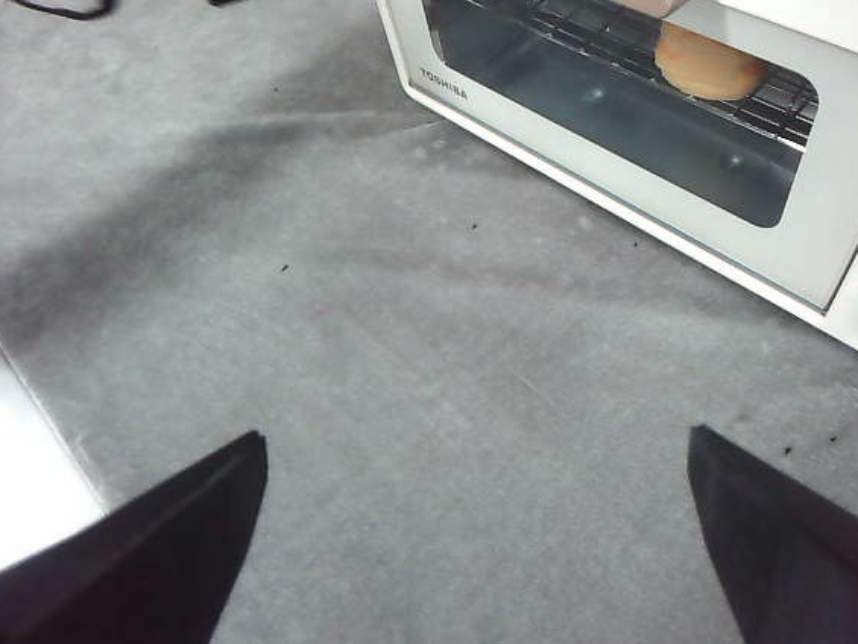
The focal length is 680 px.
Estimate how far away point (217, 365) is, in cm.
40.4
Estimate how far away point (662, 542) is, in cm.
31.2
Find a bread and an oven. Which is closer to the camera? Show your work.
Bread: at (702, 67), depth ≈ 32.1 cm
Oven: at (500, 56), depth ≈ 48.0 cm
Comparison: 32.1 < 48.0
Answer: bread
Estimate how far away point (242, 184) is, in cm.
48.7
